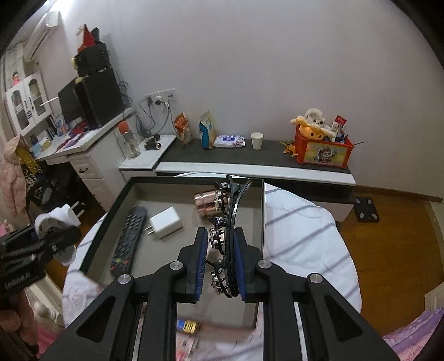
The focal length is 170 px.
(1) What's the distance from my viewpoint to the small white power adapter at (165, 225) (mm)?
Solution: roughly 283 millimetres
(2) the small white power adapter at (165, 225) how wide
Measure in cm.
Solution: roughly 4.2 centimetres
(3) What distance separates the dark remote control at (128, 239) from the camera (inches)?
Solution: roughly 10.8 inches
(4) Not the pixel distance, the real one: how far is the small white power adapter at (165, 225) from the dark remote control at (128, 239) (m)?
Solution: roughly 0.082 metres
